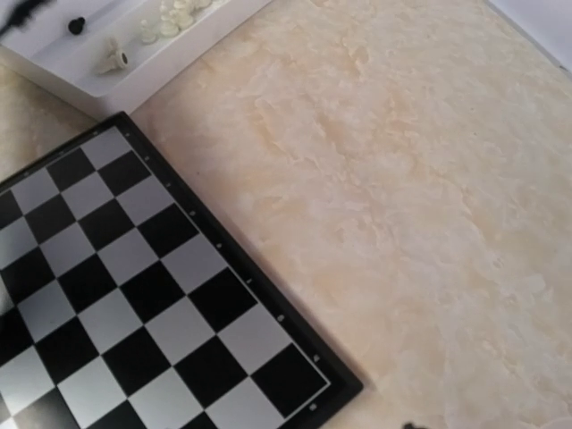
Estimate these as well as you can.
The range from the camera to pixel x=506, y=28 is 0.465 m.
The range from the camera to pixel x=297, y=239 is 0.316 m.
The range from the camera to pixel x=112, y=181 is 0.321 m.
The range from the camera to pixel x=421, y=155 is 0.359 m.
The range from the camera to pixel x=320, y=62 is 0.420 m.
